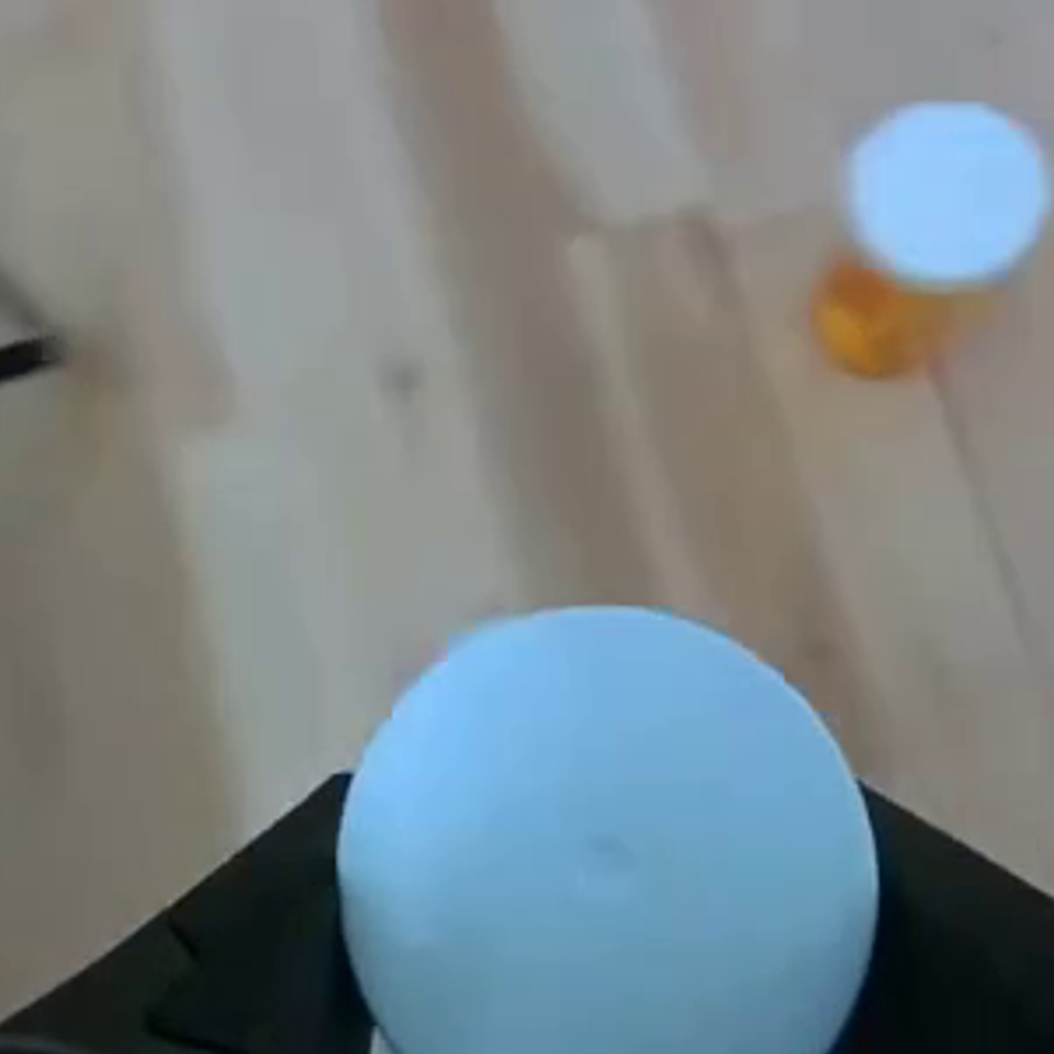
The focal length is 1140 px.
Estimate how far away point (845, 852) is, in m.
0.080
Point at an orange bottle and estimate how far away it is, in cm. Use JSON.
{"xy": [950, 194], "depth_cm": 25.6}
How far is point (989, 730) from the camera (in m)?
0.298
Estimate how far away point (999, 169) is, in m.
0.256
